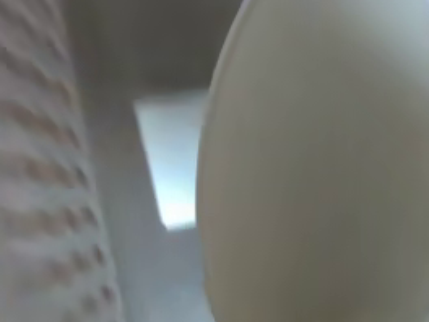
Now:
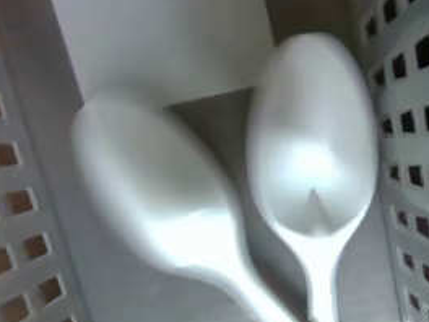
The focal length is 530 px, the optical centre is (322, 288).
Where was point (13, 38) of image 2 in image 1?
[106, 157]
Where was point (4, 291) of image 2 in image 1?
out of view
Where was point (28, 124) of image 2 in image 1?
[110, 226]
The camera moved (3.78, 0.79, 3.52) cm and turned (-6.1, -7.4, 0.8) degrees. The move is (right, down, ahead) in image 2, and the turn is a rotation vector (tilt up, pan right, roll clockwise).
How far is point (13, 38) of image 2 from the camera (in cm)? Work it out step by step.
In image 1: (106, 157)
Lens distortion: too large to triangulate
Depth ≈ 15.3 cm
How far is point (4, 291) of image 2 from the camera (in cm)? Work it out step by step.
In image 1: out of view, so can't triangulate
Depth ≈ 13.5 cm
